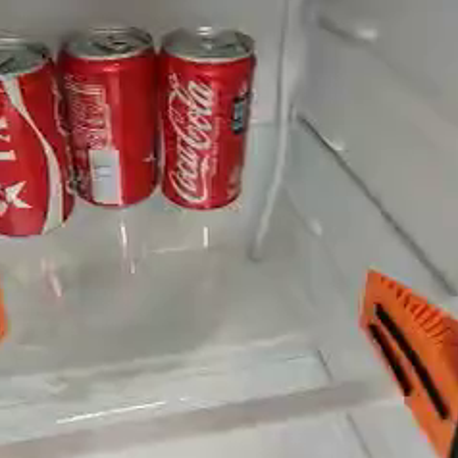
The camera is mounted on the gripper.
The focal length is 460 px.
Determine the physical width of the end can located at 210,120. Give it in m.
0.052 meters
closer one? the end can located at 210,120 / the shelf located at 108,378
the end can
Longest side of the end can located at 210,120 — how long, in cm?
11.3 centimeters
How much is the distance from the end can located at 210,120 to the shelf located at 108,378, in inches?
10.0 inches
